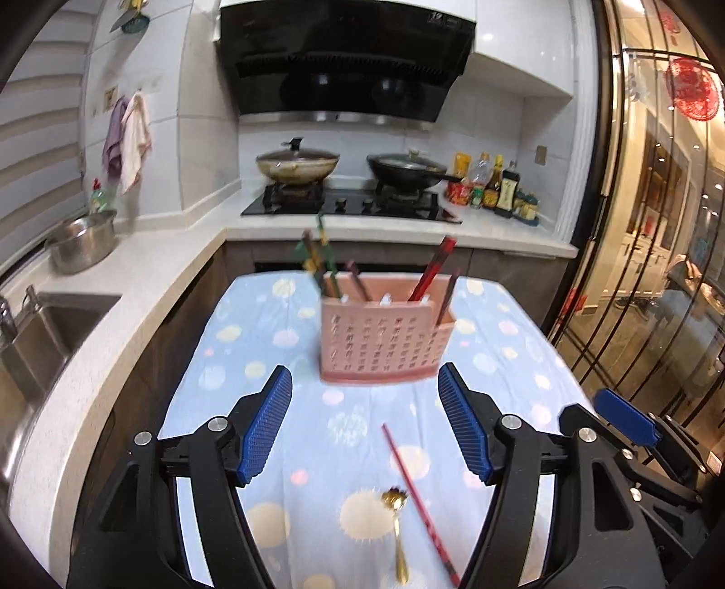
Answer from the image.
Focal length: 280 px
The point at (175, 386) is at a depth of 0.47 m.
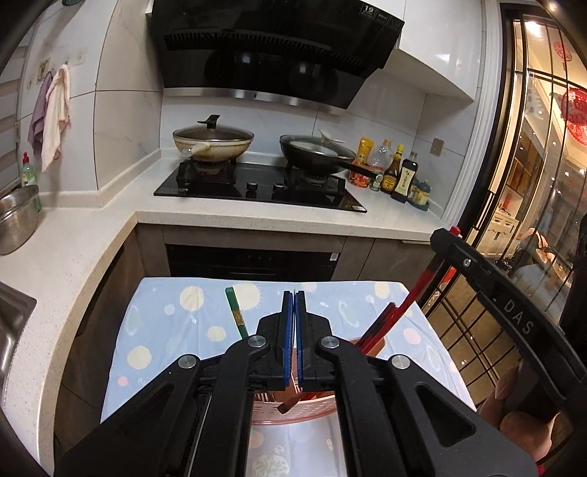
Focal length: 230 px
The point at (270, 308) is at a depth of 0.43 m.
